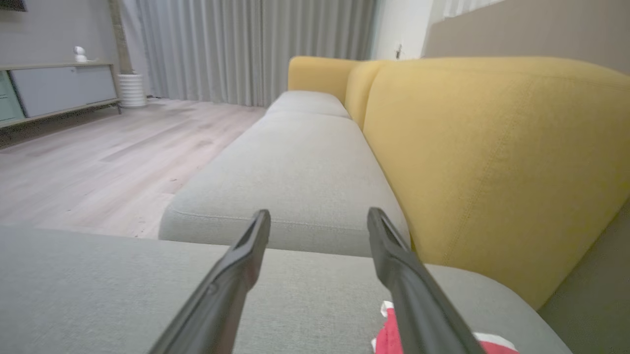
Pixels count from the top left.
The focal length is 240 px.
How far does the garment at (389, 336) lie from the point of view of this shot? Round it.
8 in
How far do you reckon the surface at (49, 257) is from the low cabinet at (59, 93)? Round it.
96 in
How far does the camera sit from the low cabinet at (59, 93)? Round it.
72 in
Depth-wise, which is further back, the surface at (246, 194) or the surface at (312, 48)?
The surface at (312, 48)
